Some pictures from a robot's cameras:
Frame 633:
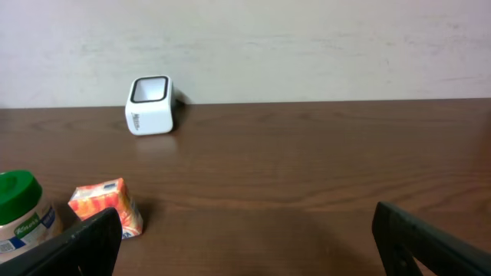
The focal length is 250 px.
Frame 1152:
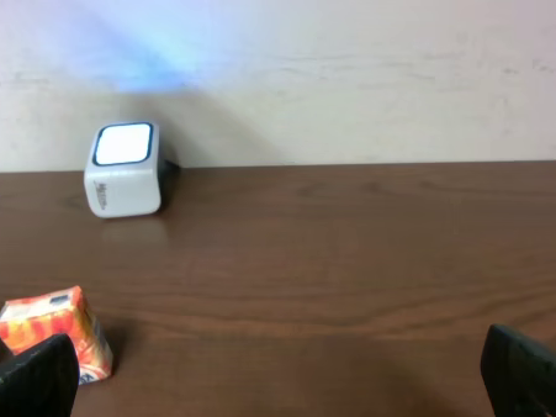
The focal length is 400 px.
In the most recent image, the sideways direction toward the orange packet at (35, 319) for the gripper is left.
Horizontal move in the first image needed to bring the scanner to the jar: left.
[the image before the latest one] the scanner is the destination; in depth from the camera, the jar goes farther
